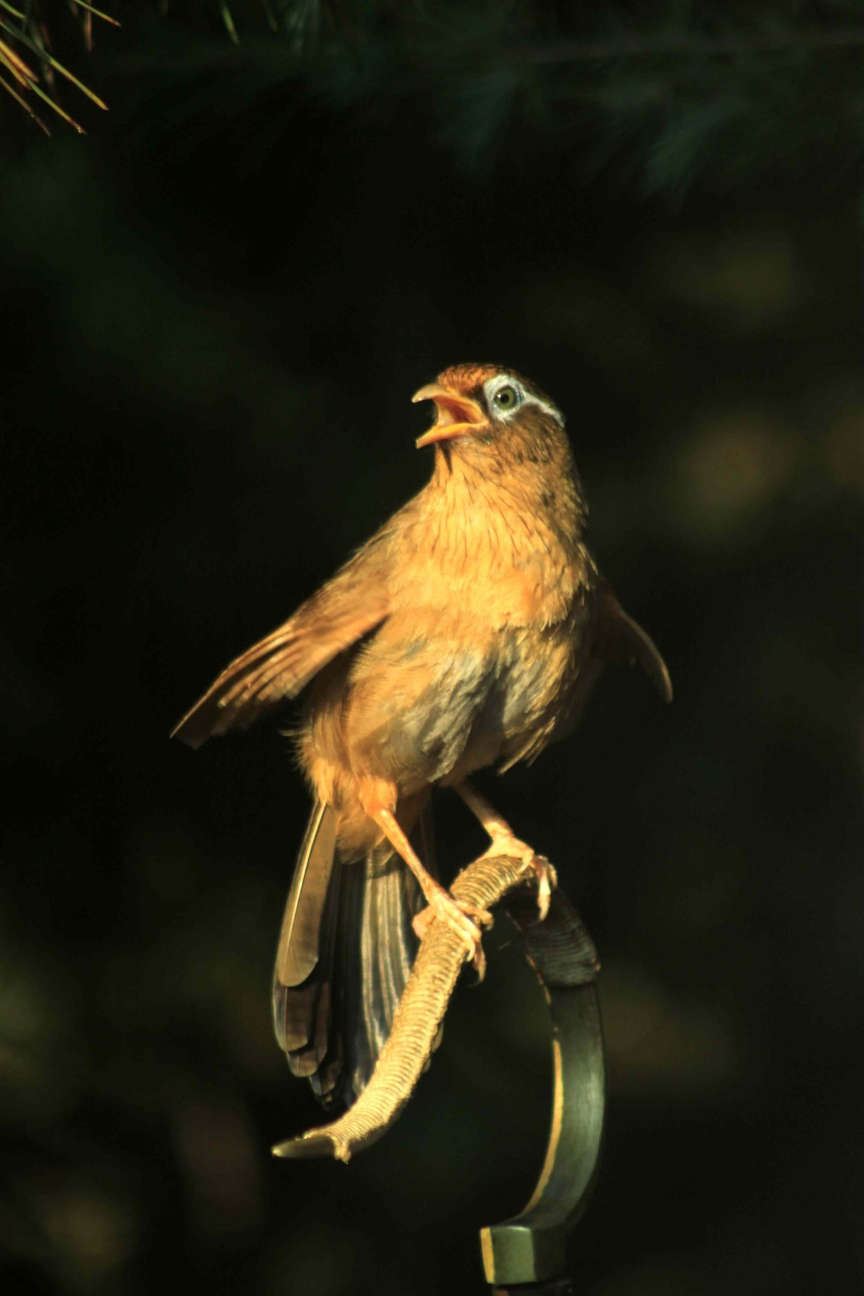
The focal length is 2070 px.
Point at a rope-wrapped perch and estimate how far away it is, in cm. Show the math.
Location: (413, 1019)
Edge pixels: (335, 1156), (509, 855)
Size in the image = sqrt((509 - 335)^2 + (1156 - 855)^2) = 348 px
Real size: about 8.5 cm
Depth = focal length * real size / size in the image = 2070 * 8.5 / 348 = 50.6 cm
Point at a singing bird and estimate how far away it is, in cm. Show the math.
Location: (424, 701)
Edge pixels: (294, 1069), (533, 385)
Size in the image = sqrt((533 - 294)^2 + (1069 - 385)^2) = 725 px
Real size: about 21.2 cm
Depth = focal length * real size / size in the image = 2070 * 21.2 / 725 = 60.5 cm
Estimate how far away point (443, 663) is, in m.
0.59
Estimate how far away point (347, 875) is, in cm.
66.0
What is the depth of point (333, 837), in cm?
65.1
